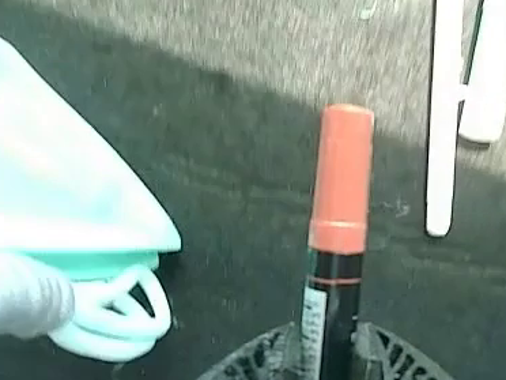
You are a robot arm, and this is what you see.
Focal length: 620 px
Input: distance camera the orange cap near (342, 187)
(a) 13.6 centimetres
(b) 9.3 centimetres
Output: a
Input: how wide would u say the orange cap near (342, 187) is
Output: 1.2 centimetres.
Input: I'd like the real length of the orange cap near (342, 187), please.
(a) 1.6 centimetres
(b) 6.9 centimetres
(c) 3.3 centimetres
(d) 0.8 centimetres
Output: c
